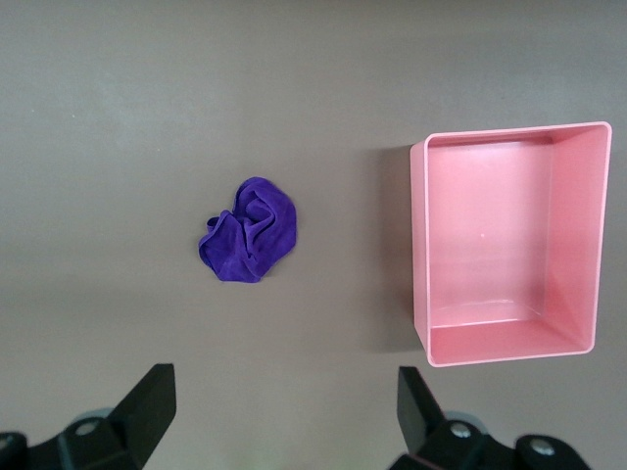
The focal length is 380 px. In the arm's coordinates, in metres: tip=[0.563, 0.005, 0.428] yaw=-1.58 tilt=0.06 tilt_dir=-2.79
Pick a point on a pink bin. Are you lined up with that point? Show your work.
Pink bin: pixel (420, 246)
Where the gripper would land: (300, 228)
Error right in the picture ≈ 0.169 m
Error up in the picture ≈ -0.018 m
Picture right, in the arm's axes = (cos(yaw), sin(yaw)) = (cos(-1.58), sin(-1.58)) = (-0.009, -1.000)
Picture up, in the arm's axes = (-sin(yaw), cos(yaw)) = (1.000, -0.009)
Move = error right · picture right + error up · picture up = 0.169 · (-0.009, -1.000) + (-0.018) · (1.000, -0.009) = (-0.020, -0.169) m
Goal = tip + move = (0.563, 0.005) + (-0.020, -0.169) = (0.543, -0.164) m
Length of the move = √((-0.020)² + (-0.169)²) = 0.170 m
Lined up (within 0.02 m)? 0.170 ≥ 0.02, so no
